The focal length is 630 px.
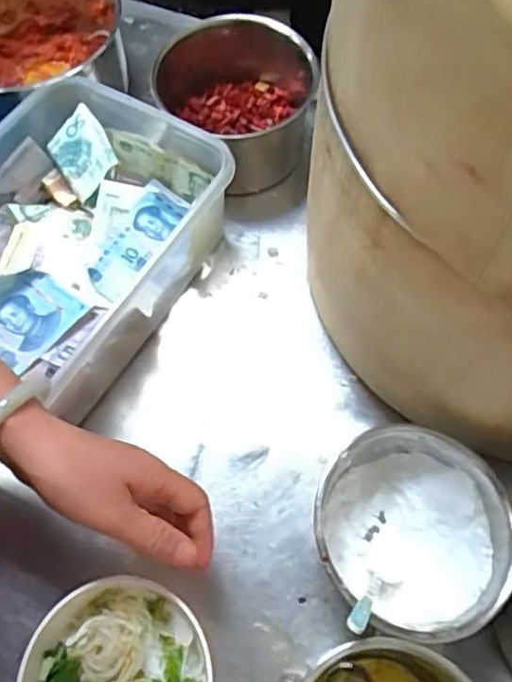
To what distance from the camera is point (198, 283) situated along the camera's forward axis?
60.5cm

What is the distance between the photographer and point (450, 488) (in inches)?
19.40

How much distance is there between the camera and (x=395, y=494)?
0.518 m

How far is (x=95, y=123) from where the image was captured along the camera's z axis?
0.578m

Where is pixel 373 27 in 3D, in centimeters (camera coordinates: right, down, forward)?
(5.6, -15.0, 28.9)

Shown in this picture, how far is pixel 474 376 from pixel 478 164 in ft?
0.580

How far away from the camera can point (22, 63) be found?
2.311 ft

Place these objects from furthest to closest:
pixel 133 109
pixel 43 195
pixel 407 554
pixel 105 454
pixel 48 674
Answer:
1. pixel 43 195
2. pixel 133 109
3. pixel 407 554
4. pixel 48 674
5. pixel 105 454

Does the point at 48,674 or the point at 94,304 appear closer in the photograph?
the point at 48,674

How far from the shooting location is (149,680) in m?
0.425

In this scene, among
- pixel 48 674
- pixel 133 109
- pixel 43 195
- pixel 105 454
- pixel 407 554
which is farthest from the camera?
pixel 43 195

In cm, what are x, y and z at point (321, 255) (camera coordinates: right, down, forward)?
(5.0, -6.7, 48.8)

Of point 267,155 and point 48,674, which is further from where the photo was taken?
point 267,155

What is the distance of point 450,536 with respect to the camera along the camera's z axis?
1.599 ft

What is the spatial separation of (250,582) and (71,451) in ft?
0.675

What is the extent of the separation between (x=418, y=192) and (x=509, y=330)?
0.091 m

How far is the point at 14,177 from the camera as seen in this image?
1.905 feet

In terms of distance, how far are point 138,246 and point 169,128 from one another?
0.361 feet

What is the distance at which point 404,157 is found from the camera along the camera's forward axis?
30.6 centimetres

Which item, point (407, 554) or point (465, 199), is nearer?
point (465, 199)

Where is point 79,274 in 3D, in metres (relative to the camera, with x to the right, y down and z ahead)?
(-0.153, -0.059, 0.540)

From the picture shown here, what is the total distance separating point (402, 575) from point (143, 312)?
0.285m

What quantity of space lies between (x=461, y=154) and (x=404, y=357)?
20.0 centimetres
